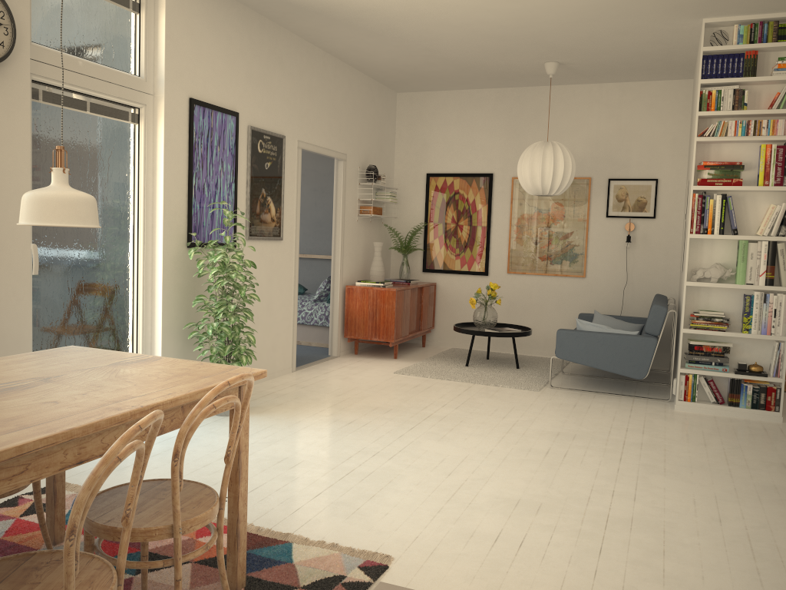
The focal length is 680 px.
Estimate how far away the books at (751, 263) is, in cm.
504.2
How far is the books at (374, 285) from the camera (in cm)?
691.3
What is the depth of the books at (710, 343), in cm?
518.4
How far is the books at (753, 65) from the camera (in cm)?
496.9
